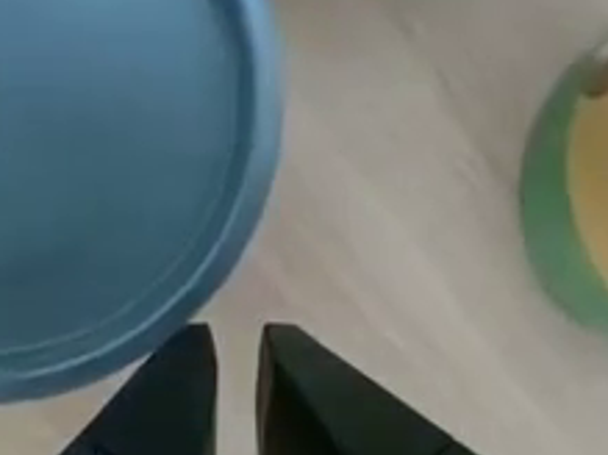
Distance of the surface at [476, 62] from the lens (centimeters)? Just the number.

17.2

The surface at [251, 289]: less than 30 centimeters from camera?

Yes

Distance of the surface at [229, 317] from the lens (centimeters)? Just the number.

16.8

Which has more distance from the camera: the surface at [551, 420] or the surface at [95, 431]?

surface at [551, 420]

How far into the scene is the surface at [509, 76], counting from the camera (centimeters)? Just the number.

17.4

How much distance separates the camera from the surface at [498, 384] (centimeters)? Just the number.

18.7

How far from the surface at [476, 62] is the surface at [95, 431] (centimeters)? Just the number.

11.7

